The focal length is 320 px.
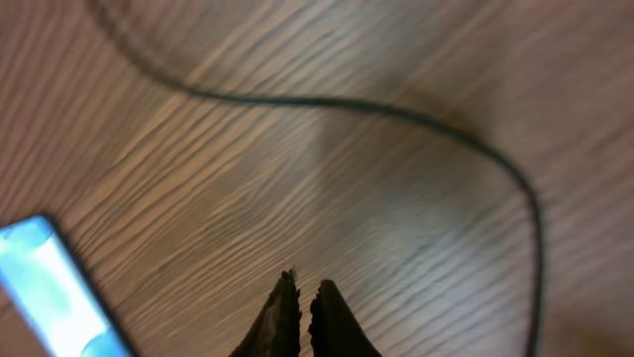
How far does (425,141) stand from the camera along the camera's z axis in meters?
0.17

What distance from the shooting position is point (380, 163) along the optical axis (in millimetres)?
182

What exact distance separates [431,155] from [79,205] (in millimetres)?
238

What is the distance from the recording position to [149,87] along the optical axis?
0.628 ft

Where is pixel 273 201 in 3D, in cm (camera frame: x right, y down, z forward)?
(-2.5, 1.5, 19.9)

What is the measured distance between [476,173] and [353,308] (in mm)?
116

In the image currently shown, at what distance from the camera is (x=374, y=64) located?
0.17m

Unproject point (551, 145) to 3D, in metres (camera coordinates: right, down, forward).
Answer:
(0.122, -0.016, 0.164)

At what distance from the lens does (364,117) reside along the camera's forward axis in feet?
0.58

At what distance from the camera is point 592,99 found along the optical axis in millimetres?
155

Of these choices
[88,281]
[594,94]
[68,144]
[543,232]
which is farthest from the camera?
[88,281]

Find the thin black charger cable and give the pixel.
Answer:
(346, 102)

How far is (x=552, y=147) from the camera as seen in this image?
164 mm

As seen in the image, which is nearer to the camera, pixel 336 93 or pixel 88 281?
pixel 336 93

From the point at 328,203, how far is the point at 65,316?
23.0 cm

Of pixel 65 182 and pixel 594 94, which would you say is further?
pixel 65 182

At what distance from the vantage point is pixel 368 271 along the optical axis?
203 mm

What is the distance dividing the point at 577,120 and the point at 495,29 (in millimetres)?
61
